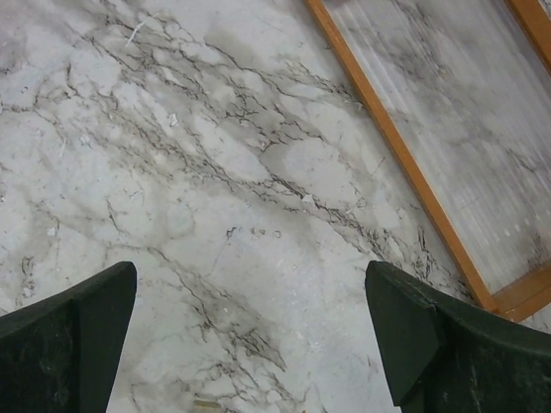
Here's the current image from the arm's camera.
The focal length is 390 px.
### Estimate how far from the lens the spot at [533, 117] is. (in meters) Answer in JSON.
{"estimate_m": 0.345}

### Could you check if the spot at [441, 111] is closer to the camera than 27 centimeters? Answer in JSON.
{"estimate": false}

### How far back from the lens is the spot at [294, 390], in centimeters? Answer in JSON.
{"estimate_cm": 28.4}

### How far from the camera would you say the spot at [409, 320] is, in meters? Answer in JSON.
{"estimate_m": 0.106}

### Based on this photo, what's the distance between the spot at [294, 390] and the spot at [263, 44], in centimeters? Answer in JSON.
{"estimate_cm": 27.6}

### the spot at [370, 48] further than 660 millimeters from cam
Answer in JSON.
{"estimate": false}

